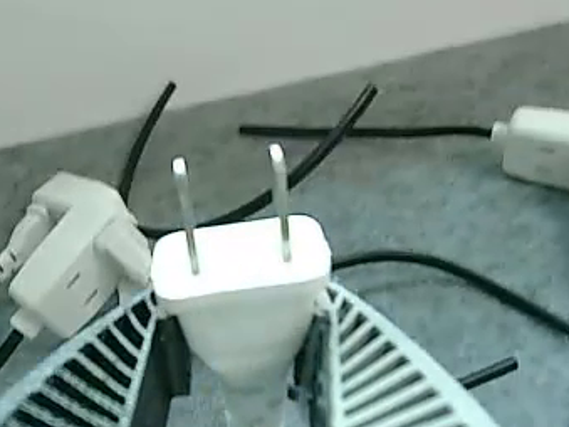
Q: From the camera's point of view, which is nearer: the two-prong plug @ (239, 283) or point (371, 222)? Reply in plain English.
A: That would be the two-prong plug @ (239, 283).
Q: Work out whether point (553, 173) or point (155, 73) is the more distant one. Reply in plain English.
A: Point (155, 73) is the farther one.
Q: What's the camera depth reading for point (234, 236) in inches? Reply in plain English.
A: Maybe 4.6 in.
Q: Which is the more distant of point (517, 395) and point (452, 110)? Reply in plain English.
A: Point (452, 110) is the farther one.
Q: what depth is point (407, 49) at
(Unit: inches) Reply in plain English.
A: About 18.2 in from the camera.
